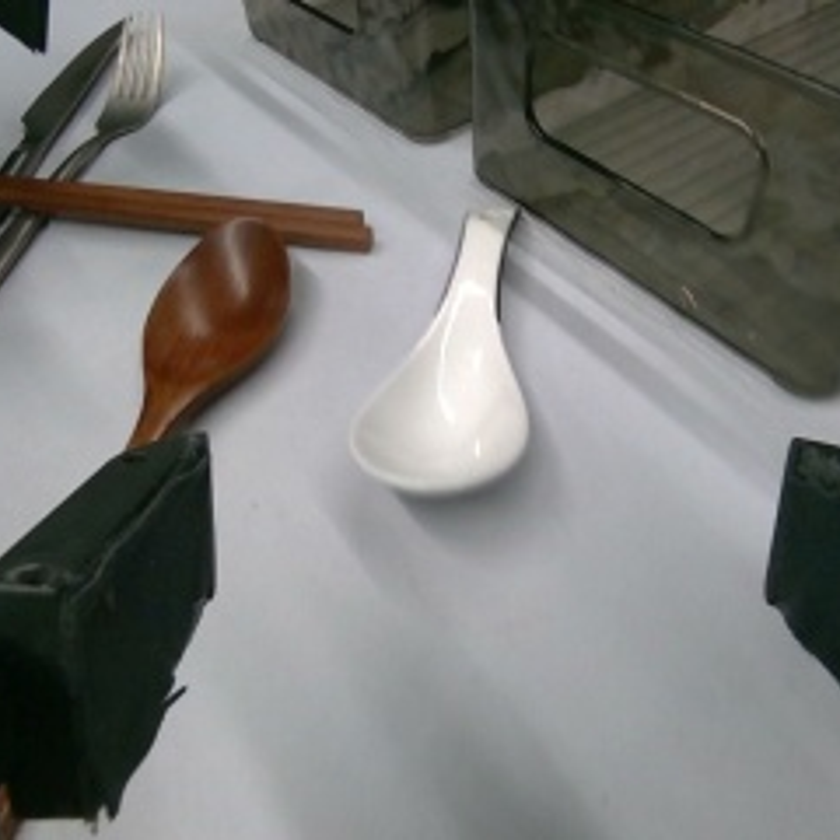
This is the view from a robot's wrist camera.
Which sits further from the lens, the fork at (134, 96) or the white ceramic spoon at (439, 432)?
The fork sits farther back.
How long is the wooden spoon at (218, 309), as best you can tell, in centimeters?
Somewhere around 6.3 cm.
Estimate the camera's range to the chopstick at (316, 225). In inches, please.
That's 10.1 in.
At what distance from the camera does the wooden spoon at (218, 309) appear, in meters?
Around 0.217 m.
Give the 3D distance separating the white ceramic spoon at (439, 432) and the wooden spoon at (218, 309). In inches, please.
Straight line: 3.0 in.
